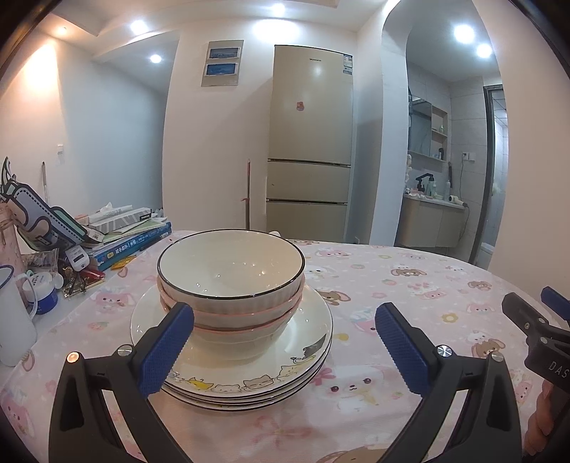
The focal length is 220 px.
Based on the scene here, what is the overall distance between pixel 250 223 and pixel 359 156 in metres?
1.06

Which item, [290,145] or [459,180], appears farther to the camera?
[459,180]

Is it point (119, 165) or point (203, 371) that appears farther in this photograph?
point (119, 165)

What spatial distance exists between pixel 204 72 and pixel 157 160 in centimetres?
257.9

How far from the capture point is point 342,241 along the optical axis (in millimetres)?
1434

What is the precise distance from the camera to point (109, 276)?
1.000ft

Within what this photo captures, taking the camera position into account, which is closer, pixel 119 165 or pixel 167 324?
pixel 167 324

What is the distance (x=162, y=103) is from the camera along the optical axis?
9.936 ft

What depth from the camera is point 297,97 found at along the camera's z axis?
43.84 inches

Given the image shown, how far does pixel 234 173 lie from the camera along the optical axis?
1680mm

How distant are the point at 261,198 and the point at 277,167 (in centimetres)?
38.7

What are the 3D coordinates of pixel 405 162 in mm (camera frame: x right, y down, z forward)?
(883, -570, 1363)

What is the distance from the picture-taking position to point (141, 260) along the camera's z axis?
0.38m

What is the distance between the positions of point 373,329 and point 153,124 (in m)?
4.19

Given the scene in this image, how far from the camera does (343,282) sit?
37.3 cm

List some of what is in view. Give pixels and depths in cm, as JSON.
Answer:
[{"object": "stacked bowls", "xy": [231, 281], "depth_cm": 18.8}]

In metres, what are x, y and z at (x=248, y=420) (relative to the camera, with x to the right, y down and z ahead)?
(-0.029, 0.143, 0.129)

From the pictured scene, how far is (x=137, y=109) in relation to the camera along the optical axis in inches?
93.01
